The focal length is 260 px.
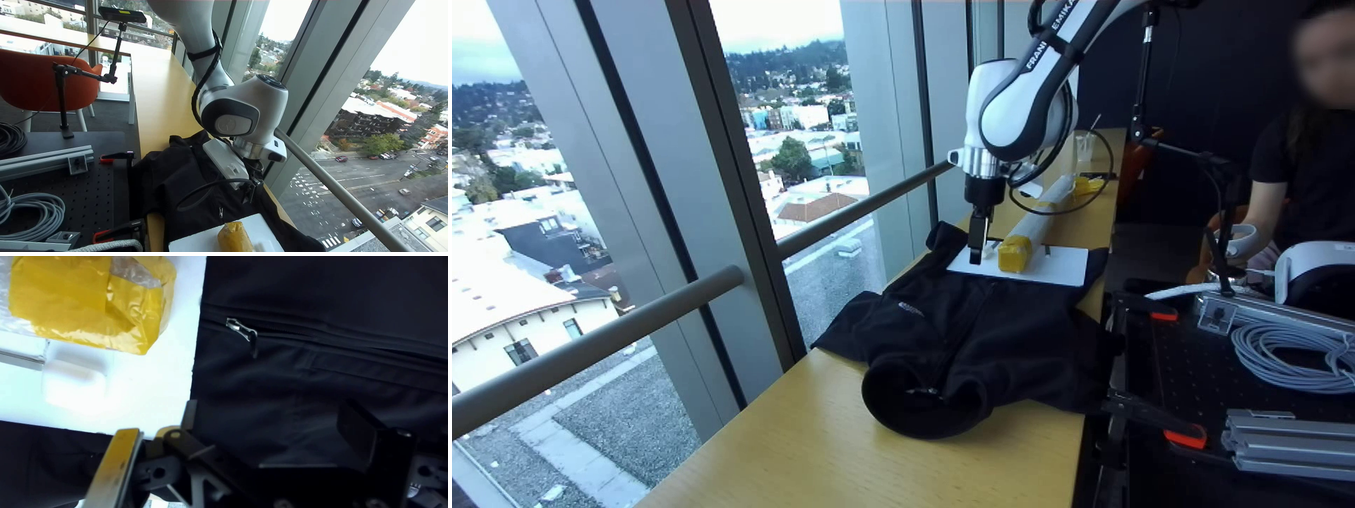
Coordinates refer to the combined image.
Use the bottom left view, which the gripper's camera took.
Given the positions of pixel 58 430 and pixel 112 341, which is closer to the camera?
pixel 112 341

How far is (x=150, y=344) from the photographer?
0.17m

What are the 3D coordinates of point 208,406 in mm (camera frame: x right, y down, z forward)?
(-18, 24, 253)

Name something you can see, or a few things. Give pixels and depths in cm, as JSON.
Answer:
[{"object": "black zip-up jacket", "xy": [297, 361], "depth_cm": 23.1}, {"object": "white board", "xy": [157, 389], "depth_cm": 24.4}]

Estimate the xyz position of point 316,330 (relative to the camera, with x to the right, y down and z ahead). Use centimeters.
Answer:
(7.7, -4.3, 21.8)

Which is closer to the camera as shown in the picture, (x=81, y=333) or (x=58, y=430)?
(x=81, y=333)

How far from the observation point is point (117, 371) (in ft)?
0.78

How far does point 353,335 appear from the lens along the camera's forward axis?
0.22 metres

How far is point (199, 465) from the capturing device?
0.305ft

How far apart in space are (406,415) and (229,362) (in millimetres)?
177

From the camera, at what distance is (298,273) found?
19.9 cm

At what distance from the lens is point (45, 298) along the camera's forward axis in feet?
0.50

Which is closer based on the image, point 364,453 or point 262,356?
point 364,453

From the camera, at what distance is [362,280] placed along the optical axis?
0.20 metres

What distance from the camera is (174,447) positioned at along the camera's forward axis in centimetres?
10.6

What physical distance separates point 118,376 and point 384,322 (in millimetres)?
238

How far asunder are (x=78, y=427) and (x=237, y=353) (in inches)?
7.13

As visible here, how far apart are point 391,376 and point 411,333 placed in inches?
1.62
